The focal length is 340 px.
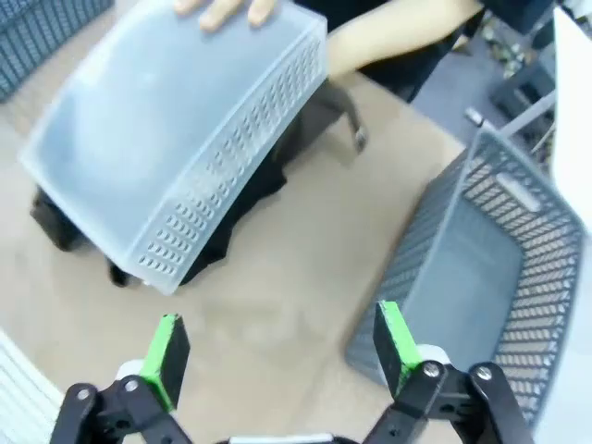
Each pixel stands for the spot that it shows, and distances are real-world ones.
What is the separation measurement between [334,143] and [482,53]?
2.36 m

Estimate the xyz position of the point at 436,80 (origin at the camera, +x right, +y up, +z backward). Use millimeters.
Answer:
(833, 878, -1748)

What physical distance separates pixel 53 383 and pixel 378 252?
43.0cm

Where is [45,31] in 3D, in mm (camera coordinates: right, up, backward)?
(-396, 311, -355)

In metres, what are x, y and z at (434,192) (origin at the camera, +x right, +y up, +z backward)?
(0.169, 0.044, -0.387)

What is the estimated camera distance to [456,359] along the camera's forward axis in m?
0.38

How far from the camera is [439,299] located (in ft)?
1.30

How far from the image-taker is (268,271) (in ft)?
1.23

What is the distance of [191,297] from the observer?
35.1cm

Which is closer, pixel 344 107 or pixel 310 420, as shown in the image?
pixel 310 420

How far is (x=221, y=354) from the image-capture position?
13.38 inches

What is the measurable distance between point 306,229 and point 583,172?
696 mm

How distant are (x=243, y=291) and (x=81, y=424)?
11.63 inches

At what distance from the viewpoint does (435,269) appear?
1.337 ft

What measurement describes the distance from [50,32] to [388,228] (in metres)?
0.60

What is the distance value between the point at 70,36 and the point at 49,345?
0.49 metres

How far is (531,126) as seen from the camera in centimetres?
177.7

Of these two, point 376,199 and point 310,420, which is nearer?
point 310,420

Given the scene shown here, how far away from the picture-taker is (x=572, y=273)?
32.3 centimetres

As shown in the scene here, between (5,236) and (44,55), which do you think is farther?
(44,55)

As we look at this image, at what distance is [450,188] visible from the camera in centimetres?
33.0
